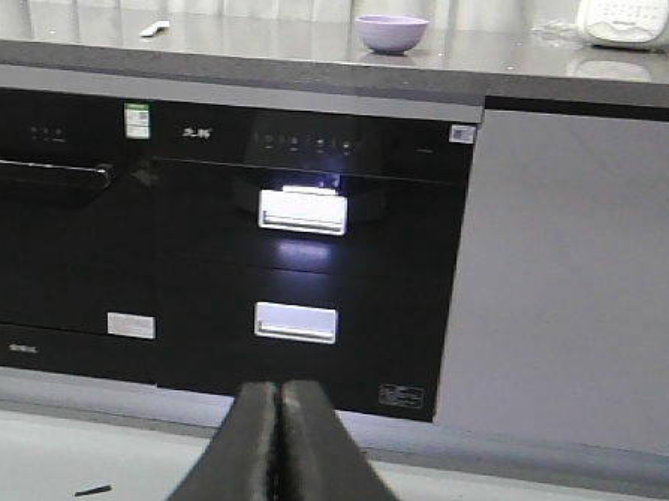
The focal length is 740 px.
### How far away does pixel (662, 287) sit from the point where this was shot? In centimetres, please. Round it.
About 137 cm from the camera.

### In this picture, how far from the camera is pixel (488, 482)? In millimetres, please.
The camera is 1545 mm from pixel (488, 482).

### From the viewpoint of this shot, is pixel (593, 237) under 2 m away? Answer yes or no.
Yes

